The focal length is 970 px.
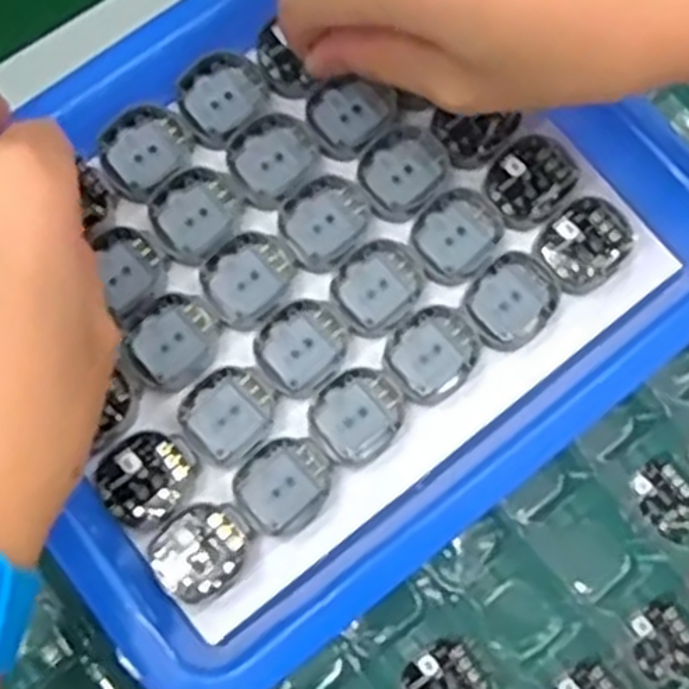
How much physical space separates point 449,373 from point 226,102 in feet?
0.35

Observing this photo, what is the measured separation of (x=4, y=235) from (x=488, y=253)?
0.15 meters

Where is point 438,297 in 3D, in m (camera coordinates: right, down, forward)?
(0.028, -0.014, 0.294)

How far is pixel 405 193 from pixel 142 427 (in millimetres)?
107

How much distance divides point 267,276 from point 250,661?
110 mm

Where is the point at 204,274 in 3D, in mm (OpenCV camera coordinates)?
(-42, -21, 288)

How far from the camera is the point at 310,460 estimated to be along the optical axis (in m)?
0.28

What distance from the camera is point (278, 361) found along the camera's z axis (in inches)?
11.20

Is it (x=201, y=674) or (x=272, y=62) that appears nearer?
(x=201, y=674)

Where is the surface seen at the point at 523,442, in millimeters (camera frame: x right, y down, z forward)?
(53, 29, 293)

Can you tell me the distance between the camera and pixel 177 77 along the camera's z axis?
0.981ft

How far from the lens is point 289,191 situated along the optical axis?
298mm

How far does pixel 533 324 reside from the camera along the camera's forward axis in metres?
0.29

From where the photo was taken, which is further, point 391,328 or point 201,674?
point 391,328

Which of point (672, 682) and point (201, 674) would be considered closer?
point (201, 674)

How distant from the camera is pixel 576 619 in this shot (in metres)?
0.30

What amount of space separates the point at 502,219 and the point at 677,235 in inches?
2.15

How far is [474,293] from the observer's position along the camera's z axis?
0.967 feet

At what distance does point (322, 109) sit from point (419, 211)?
0.04 m

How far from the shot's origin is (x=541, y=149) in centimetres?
30.3

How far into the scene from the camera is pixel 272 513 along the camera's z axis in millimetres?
275
